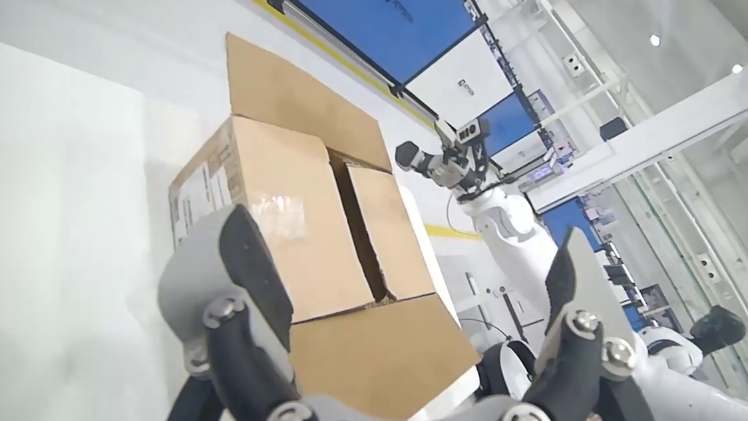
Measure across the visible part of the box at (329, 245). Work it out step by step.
Actual size ≈ 40.5 cm
Opposite edges: (225, 122), (448, 385)
Apparent size = sqrt((448 - 225)^2 + (385 - 122)^2) = 345 px
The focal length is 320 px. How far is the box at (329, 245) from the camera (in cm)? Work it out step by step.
Distance from the camera = focal length * actual size / apparent size = 320 * 40.5 / 345 = 37.6 cm
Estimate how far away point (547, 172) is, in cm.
638.0
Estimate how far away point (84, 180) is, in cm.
33.6
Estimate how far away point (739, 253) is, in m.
5.195
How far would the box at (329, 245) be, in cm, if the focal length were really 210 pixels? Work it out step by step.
Distance from the camera = focal length * actual size / apparent size = 210 * 40.5 / 345 = 24.7 cm
